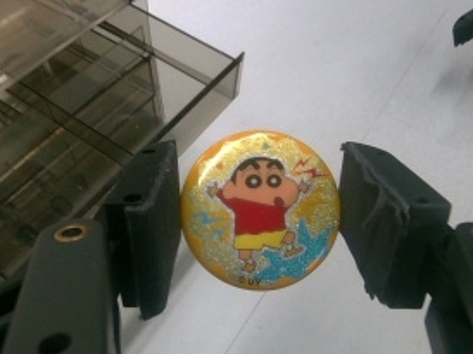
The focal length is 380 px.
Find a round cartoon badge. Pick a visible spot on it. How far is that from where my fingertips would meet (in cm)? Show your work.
Where the fingertips would meet: at (251, 191), depth ~ 10.8 cm
Round cartoon badge: at (261, 194), depth ~ 9.2 cm
Forward = object depth - fingertip depth = 9.2 - 10.8 = -1.6 cm
Right of the fingertips ~ 0.2 cm
Down from the fingertips ~ 0.1 cm
Total distance = sqrt(forward**2 + right**2 + down**2) = sqrt((-1.6)**2 + 0.2**2 + 0.1**2) = 1.6 cm
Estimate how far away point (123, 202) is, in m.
0.073
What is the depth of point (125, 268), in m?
0.077
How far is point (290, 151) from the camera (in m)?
0.094
